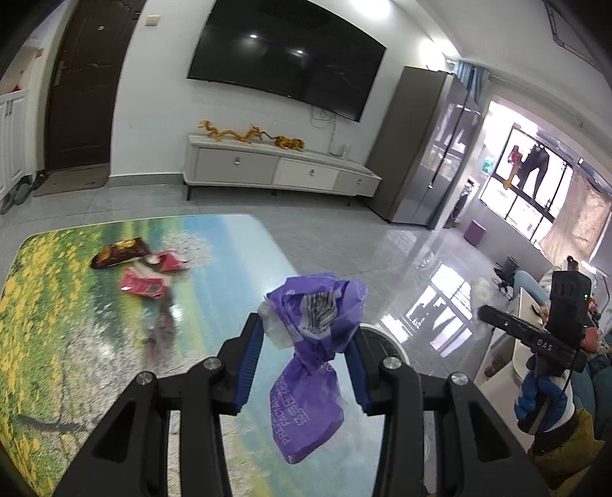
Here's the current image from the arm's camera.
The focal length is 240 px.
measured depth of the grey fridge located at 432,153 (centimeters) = 189
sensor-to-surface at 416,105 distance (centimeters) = 175
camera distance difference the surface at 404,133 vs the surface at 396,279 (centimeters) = 47
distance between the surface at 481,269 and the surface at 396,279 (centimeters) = 198
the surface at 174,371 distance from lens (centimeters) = 22
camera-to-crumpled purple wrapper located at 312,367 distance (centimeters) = 11
